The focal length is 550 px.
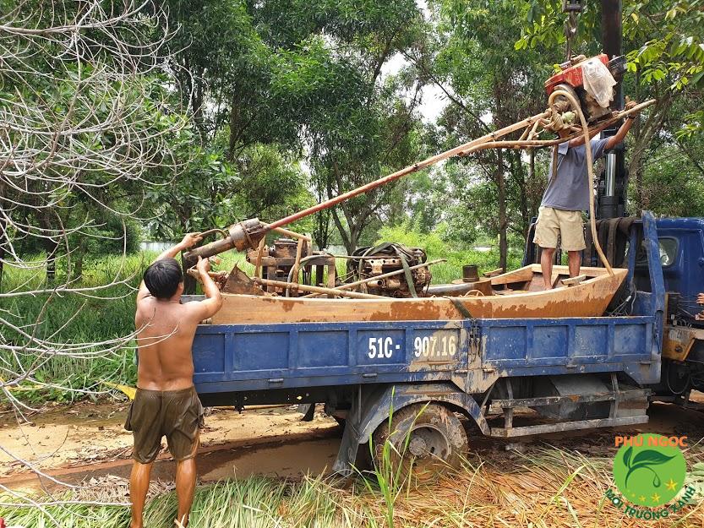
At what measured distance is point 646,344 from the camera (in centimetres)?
460

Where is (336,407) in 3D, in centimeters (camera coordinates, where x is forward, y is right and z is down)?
(432, -12, 112)

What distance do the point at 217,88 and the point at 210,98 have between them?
403mm

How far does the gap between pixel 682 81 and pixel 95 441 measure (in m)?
7.23

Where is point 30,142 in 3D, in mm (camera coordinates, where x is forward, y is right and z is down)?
(4516, -2624, -994)

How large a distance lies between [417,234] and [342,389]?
15.5m

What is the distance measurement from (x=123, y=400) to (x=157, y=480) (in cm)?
246

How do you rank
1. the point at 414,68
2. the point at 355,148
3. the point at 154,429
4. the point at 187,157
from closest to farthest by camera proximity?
the point at 154,429 < the point at 187,157 < the point at 355,148 < the point at 414,68

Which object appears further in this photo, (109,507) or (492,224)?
(492,224)

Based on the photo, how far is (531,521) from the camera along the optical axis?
3.40 m

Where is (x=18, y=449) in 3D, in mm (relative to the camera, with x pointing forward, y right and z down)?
(5016, -3029, 1687)

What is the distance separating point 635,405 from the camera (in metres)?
4.61

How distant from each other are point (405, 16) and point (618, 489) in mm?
8958

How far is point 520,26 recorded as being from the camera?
10.1 m

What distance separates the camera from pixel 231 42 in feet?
26.9

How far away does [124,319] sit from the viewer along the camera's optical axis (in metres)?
7.77

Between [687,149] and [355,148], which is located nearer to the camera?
[355,148]

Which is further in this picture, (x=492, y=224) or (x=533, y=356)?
(x=492, y=224)

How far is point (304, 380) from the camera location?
3.76m

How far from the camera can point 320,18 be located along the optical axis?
979 cm

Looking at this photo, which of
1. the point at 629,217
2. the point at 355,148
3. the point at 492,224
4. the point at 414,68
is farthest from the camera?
the point at 492,224

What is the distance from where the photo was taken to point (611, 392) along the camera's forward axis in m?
4.53

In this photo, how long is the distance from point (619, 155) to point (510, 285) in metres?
1.73
